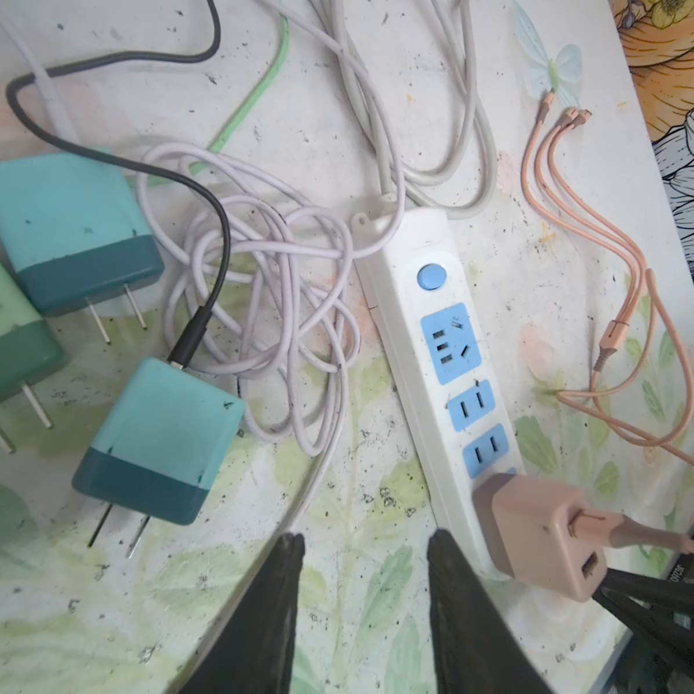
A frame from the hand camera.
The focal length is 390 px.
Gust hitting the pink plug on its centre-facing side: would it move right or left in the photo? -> Right.
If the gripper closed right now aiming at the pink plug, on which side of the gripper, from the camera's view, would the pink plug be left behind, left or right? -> Right.
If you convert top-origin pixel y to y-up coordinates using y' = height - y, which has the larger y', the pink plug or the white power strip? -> The white power strip.
